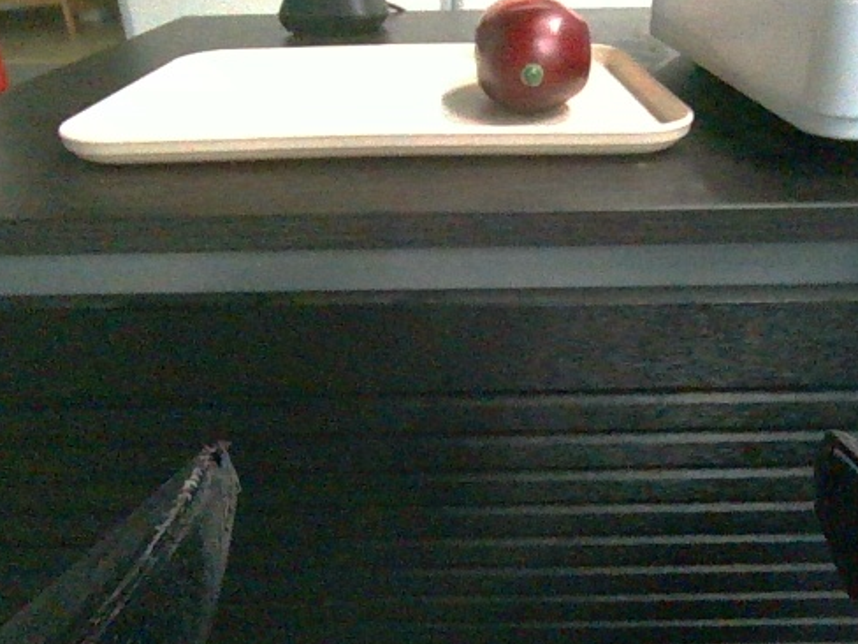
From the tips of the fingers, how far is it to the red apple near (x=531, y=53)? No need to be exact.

Around 293 millimetres.

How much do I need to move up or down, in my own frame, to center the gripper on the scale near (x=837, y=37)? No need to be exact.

Up: 24 millimetres.

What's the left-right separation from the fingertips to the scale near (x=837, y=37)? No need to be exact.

Right: 141 millimetres.

